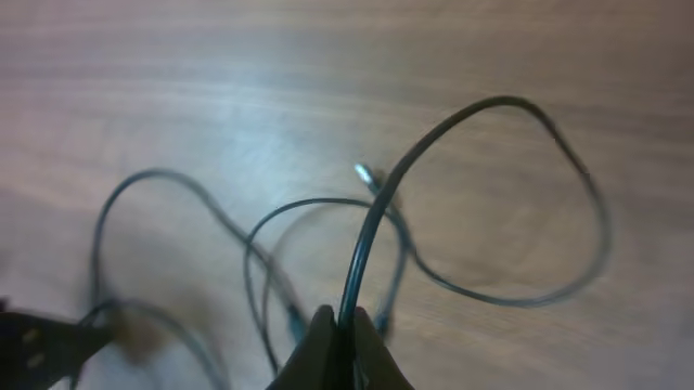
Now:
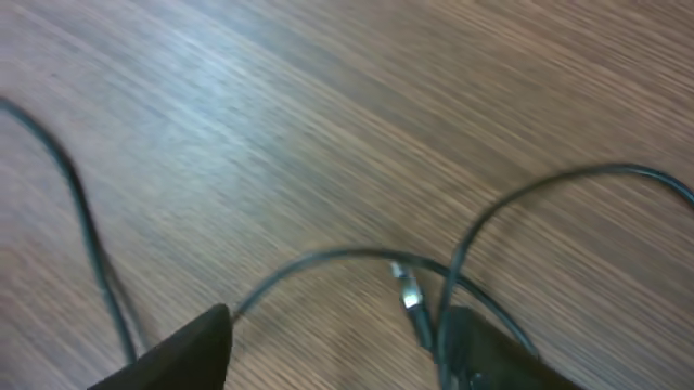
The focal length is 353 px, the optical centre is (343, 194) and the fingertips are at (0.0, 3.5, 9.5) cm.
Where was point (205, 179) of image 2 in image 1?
[264, 164]
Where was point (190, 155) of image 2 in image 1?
[252, 156]
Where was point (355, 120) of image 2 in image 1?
[344, 103]
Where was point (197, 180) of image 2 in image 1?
[260, 166]
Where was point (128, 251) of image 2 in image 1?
[240, 215]
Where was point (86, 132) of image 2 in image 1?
[199, 168]
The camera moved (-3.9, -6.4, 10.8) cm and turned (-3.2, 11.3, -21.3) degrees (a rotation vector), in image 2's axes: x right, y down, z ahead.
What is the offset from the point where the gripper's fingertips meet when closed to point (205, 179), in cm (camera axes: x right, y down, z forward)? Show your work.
Match in image 1: (264, 164)
Lens distortion: small
Corrected for the turn = (264, 164) rotated by (3.2, -11.3, 21.3) degrees = (209, 100)
Parallax in y = 100 - 179 = -79 px
Pixels from centre = 100 - 194 = -94 px
Depth = (focal length * move down - pixels from centre * move ahead) / parallax = (353 * (-6.4) - (-94) * 10.8) / (-79) = (-2259.2 - (-1015.2)) / (-79) = -1244 / (-79) = 15.7 cm
Right of the camera = (x - centre x) * depth / focal length = (205 - 343) * 15.7 / 353 = -6.1 cm
Down from the camera = (y - centre y) * depth / focal length = (179 - 194) * 15.7 / 353 = -0.7 cm
Offset = (right, down, depth) - fingertips = (-6.1, -0.7, 15.7) - (0.0, 3.5, 9.5) = (-6.1, -4.2, 6.2) cm
Between the fingers? no
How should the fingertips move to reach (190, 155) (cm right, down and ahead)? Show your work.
Match in image 1: (252, 156)
Lens distortion: small
Corrected for the turn = (252, 156) rotated by (3.2, -11.3, 21.3) degrees = (199, 86)
Parallax in y = 86 - 155 = -69 px
Pixels from centre = 86 - 194 = -108 px
Depth = (focal length * move down - pixels from centre * move ahead) / parallax = (353 * (-6.4) - (-108) * 10.8) / (-69) = (-2259.2 - (-1166.4)) / (-69) = -1092.8 / (-69) = 15.8 cm
Right of the camera = (x - centre x) * depth / focal length = (190 - 343) * 15.8 / 353 = -6.8 cm
Down from the camera = (y - centre y) * depth / focal length = (155 - 194) * 15.8 / 353 = -1.7 cm
Offset = (right, down, depth) - fingertips = (-6.8, -1.7, 15.8) - (0.0, 3.5, 9.5) = (-6.8, -5.2, 6.3) cm
Between the fingers? no
